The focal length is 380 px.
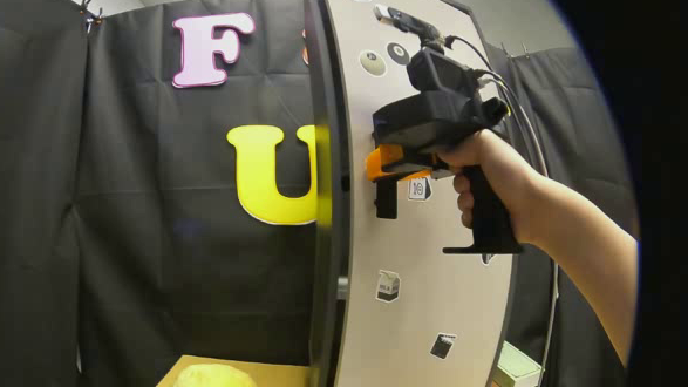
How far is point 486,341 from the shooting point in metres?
0.56

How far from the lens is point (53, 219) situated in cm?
89.0

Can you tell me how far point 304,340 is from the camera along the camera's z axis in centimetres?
96.4

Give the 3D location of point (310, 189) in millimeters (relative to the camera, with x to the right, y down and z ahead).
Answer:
(-90, -12, 1000)

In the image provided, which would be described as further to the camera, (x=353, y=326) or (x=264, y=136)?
(x=264, y=136)

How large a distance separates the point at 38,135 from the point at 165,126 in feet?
1.36

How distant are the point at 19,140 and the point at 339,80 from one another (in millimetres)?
942

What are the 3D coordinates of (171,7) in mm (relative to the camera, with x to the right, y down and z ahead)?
(-524, -825, 1138)

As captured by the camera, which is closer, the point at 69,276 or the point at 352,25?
the point at 352,25

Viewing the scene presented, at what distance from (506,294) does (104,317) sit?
44.94 inches

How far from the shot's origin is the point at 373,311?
1.667ft

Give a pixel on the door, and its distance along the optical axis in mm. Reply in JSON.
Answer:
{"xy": [420, 229], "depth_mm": 540}

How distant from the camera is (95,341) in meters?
0.93

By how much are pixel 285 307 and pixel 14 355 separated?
82.2 cm

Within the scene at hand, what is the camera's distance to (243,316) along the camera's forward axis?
0.96m

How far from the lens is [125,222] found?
0.99m

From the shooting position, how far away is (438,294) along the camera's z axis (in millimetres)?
541
